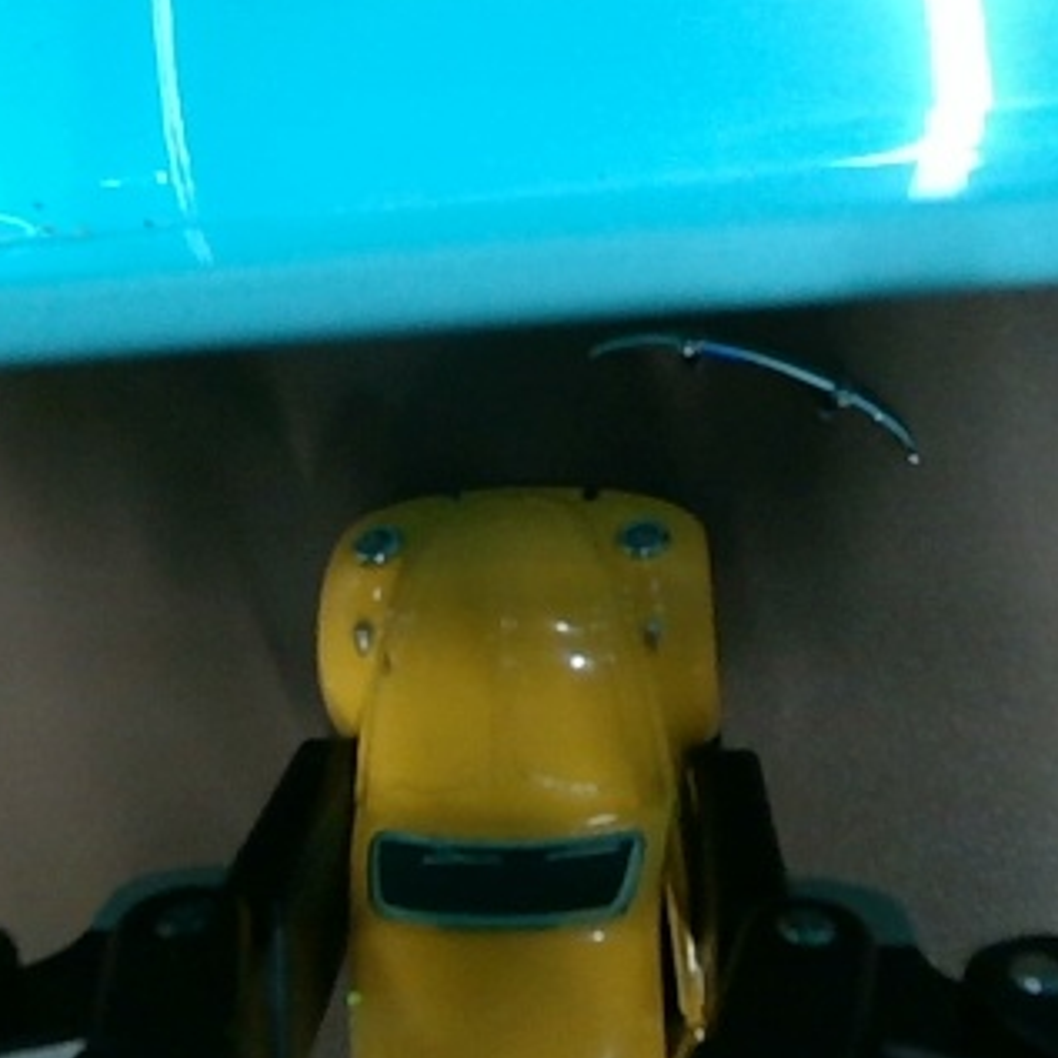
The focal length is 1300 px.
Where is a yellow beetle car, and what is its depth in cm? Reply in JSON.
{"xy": [512, 639], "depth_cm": 14.6}
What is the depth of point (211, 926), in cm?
11.6
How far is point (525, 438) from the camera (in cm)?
17.4
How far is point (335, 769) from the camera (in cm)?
15.0
